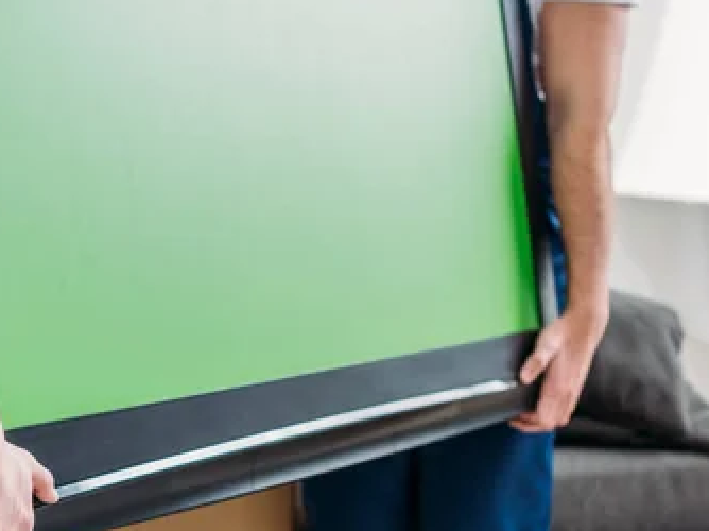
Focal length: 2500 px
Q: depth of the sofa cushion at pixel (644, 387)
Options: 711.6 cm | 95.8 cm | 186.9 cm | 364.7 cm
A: 364.7 cm
